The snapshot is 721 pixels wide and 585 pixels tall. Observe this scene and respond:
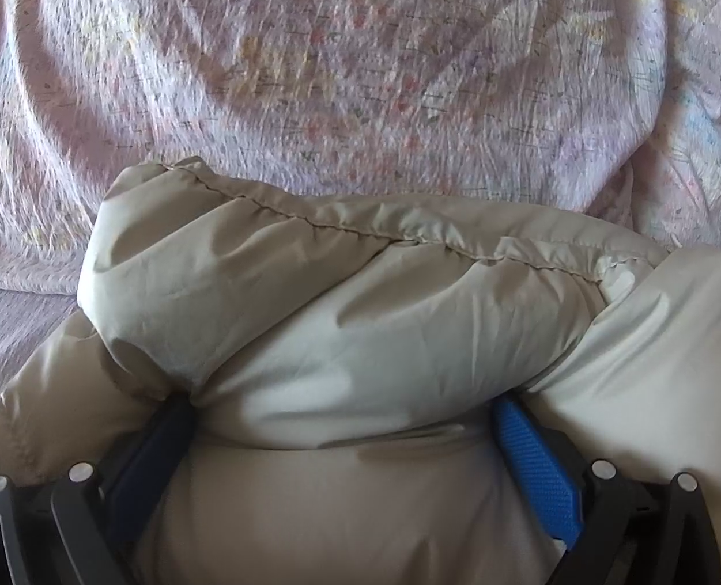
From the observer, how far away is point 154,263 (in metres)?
0.089

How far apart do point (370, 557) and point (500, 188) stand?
1.518 ft

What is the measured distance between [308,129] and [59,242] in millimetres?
528

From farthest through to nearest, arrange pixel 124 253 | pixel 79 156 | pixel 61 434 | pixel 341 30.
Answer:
pixel 79 156
pixel 341 30
pixel 124 253
pixel 61 434

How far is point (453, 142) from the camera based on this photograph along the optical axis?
418 millimetres

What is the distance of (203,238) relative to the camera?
3.59 inches

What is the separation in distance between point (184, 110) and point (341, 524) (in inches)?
18.93

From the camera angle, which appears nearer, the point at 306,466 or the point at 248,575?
the point at 248,575

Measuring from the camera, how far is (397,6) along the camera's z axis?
328mm

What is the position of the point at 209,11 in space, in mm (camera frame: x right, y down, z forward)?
(-179, -349, 304)

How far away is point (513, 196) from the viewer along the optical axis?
0.445 metres

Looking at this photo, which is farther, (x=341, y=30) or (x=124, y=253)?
(x=341, y=30)

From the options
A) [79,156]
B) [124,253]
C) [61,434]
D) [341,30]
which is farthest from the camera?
[79,156]

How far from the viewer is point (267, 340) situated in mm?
97

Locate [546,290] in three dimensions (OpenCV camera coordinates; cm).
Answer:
(5.6, -0.1, 9.7)

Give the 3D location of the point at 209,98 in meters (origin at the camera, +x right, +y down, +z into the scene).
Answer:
(-0.187, -0.247, 0.370)

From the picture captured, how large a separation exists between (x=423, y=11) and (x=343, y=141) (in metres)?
0.209

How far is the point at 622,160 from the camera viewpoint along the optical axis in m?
0.413

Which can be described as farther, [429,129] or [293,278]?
[429,129]

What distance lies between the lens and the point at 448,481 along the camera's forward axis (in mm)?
96

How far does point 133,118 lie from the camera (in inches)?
15.31

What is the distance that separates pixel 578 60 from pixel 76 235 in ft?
2.892

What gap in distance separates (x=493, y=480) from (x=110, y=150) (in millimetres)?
601
